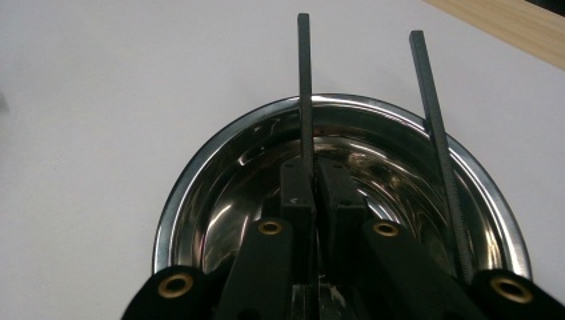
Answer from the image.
### depth check: point <207, 167> beyond point <21, 30>? True or false?
false

### depth check: point <120, 236> beyond point <171, 198>? True or false?
true

### depth check: point <392, 156> beyond point <136, 167>? True or false?
false

### distance camera point <96, 270>
Report lengths in inches. Leave out the unit.
6.3

### Report the point-to-point distance between point <21, 30> and point <171, 198>. Report lengths in inches. Leave out the unit.
11.1

